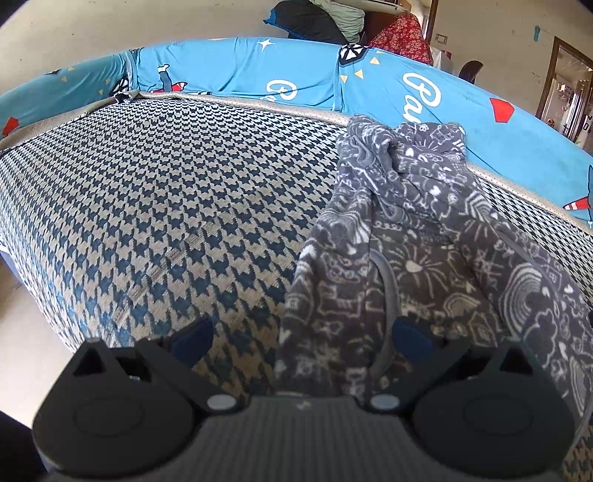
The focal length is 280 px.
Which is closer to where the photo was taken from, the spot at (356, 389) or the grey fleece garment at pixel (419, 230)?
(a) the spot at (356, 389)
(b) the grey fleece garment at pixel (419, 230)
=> a
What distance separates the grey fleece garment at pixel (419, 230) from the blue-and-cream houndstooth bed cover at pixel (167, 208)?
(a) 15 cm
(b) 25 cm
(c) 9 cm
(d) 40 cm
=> b
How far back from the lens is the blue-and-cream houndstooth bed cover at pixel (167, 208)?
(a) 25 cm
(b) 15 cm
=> a
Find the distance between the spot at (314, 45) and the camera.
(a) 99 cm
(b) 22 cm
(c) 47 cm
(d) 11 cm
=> c
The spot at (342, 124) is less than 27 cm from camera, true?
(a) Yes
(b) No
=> b
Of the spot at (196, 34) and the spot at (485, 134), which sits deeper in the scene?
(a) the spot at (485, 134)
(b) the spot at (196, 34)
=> b
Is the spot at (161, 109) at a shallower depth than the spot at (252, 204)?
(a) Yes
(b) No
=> b
